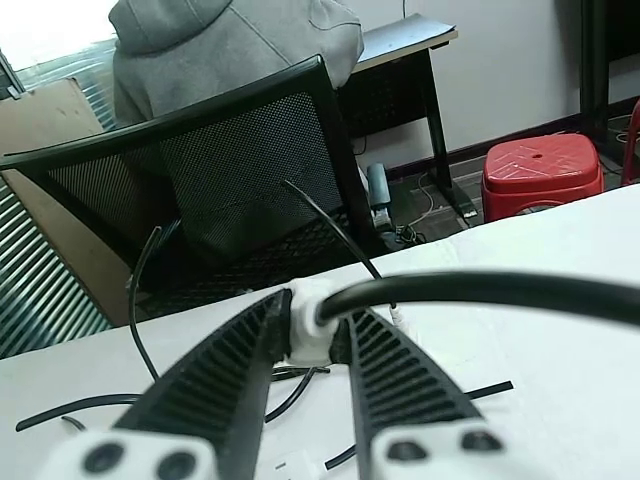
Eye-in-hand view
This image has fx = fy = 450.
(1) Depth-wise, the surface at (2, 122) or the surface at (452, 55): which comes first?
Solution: the surface at (2, 122)
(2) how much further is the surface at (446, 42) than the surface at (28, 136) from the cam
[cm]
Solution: 27.9 cm
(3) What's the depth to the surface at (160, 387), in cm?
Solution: 9.0 cm
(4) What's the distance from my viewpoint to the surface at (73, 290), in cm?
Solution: 111.7 cm
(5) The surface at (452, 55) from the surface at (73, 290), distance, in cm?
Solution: 147.4 cm
